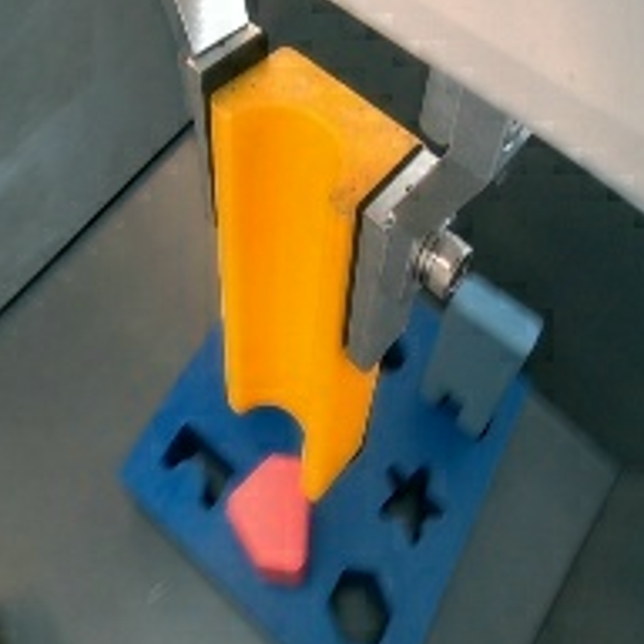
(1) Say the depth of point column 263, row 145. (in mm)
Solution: 141 mm
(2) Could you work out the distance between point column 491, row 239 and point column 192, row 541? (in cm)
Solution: 29.3 cm
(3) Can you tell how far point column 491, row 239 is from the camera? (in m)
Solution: 0.439 m
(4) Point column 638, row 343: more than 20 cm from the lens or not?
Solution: yes
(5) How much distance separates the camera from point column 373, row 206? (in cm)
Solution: 11.3 cm
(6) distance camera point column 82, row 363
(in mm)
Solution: 467 mm
